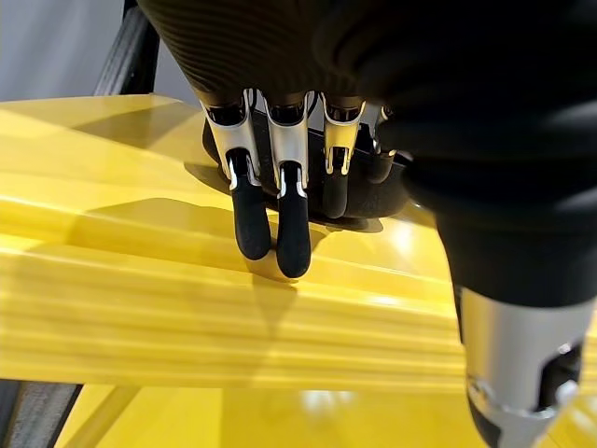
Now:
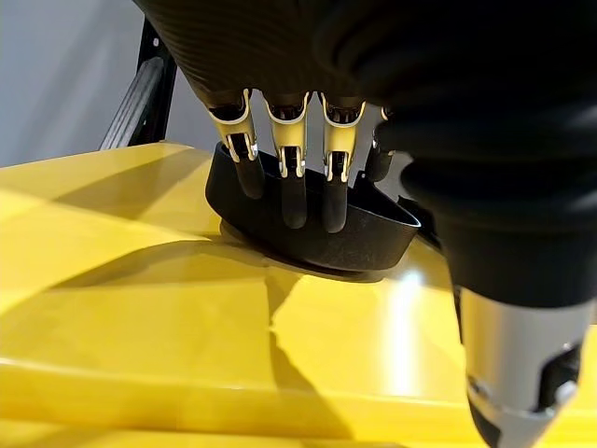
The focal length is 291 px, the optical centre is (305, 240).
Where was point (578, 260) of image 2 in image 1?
on the gripper
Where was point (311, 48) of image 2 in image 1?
on the gripper
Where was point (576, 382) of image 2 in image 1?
on the gripper
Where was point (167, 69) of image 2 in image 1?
hidden
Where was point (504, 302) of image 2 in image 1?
on the gripper
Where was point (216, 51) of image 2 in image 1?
on the gripper
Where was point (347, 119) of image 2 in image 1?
on the gripper
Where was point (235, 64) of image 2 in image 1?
on the gripper
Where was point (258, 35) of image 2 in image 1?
on the gripper
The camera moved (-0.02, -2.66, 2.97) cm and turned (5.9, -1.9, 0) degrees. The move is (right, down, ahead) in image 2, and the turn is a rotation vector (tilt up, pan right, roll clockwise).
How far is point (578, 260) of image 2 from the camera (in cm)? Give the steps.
Same point in image 1: it moves with the camera, so can't triangulate
Depth ≈ 4.8 cm
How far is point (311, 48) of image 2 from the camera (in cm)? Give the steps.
Same point in image 1: it moves with the camera, so can't triangulate
Depth ≈ 6.7 cm
